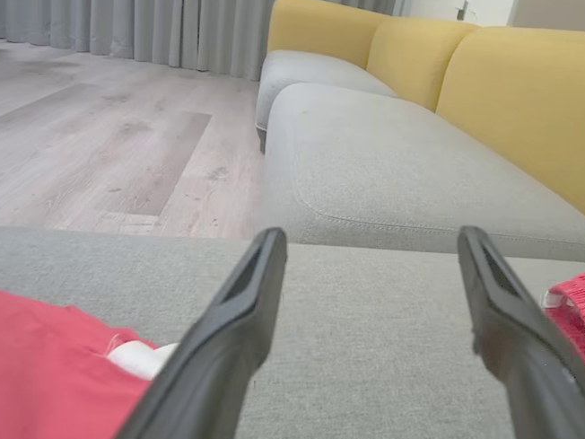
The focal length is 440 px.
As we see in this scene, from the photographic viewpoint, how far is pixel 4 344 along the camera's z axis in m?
0.206

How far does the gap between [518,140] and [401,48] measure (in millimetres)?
1156

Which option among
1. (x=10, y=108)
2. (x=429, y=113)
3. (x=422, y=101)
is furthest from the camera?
(x=10, y=108)

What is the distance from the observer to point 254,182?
5.031 feet

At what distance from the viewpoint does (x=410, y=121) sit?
1.102 metres

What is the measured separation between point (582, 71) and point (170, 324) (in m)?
0.962

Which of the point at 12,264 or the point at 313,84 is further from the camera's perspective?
the point at 313,84

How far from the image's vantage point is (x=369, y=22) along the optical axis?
2.536 meters

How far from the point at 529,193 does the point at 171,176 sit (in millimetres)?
1117

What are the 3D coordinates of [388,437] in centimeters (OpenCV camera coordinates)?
(4.9, 11.3, 22.2)

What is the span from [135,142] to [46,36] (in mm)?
2201

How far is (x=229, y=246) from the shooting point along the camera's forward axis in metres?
0.381

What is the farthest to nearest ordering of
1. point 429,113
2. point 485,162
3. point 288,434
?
point 429,113 > point 485,162 > point 288,434

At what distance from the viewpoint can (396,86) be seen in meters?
2.003

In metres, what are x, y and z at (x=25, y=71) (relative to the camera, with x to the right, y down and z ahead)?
(-1.411, -0.794, 2.538)

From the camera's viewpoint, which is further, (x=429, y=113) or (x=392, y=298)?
(x=429, y=113)

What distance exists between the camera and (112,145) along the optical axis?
1672mm

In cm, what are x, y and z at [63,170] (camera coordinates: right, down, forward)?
(-67.6, -14.9, 142.4)

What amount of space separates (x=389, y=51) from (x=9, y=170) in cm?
168.1

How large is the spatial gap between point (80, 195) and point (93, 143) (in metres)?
0.450

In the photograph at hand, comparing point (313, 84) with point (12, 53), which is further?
point (12, 53)

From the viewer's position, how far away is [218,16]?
331.4cm

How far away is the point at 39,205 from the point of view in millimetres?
1211
